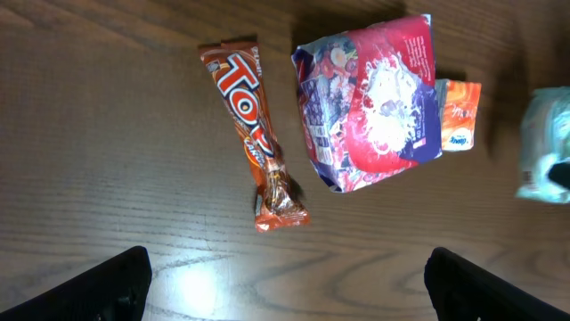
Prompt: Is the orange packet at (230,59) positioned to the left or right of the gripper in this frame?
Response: Looks like left.

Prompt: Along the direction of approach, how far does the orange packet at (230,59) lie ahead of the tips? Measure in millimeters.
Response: Looks like 176 mm.

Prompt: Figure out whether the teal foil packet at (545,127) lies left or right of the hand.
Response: It's right for the teal foil packet at (545,127).

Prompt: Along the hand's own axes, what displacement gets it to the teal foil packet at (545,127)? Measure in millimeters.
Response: Move 255 mm right, 23 mm down and 199 mm forward.

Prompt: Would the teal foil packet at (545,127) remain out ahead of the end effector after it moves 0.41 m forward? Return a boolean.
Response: False

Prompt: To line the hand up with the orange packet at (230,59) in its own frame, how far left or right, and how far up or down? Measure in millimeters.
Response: The in-plane displacement from the gripper axis to the orange packet at (230,59) amounts to 46 mm left and 43 mm up.

